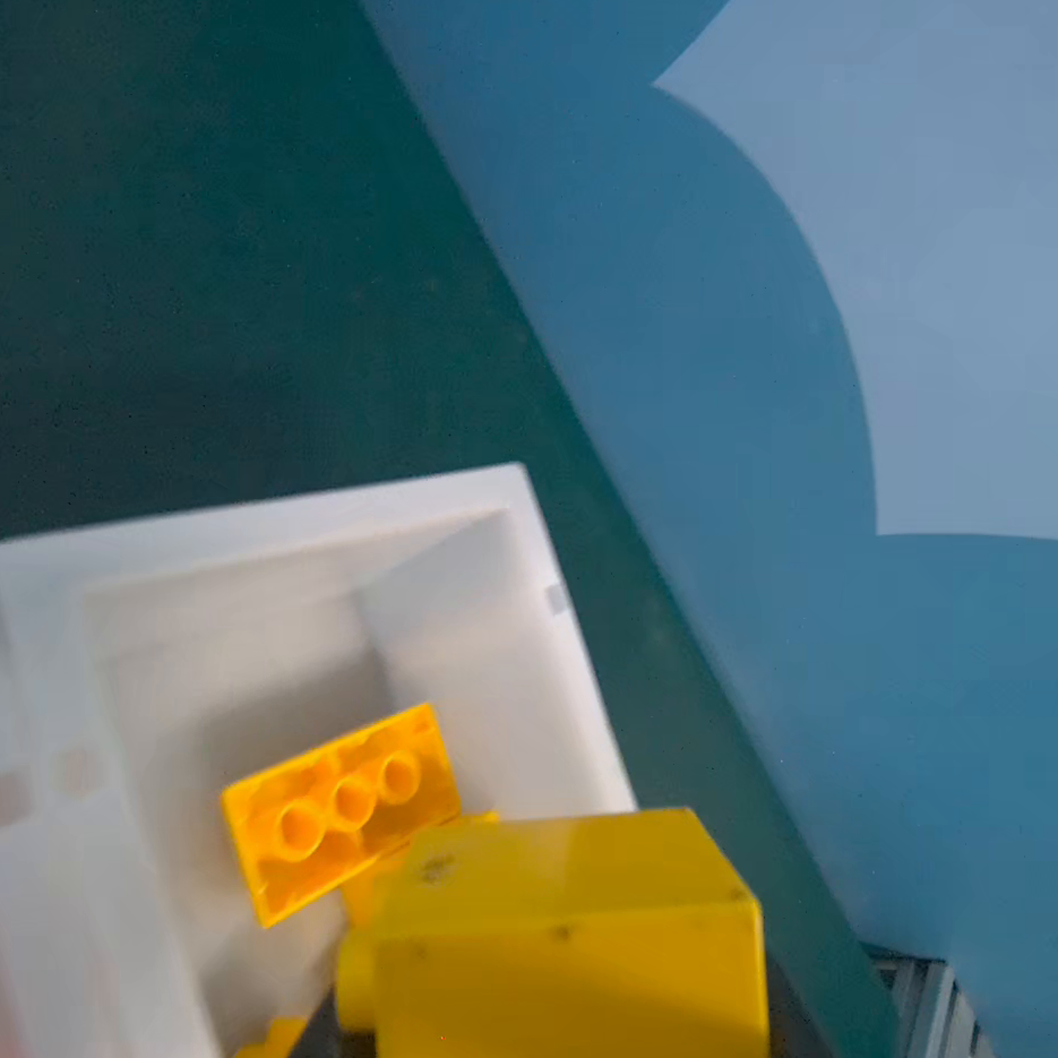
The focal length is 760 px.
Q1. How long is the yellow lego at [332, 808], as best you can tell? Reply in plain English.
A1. Tip to tip, the yellow lego at [332, 808] measures about 5.9 cm.

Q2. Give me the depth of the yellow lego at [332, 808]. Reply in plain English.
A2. Relative to the camera, the yellow lego at [332, 808] sits at a depth of 19.9 cm.

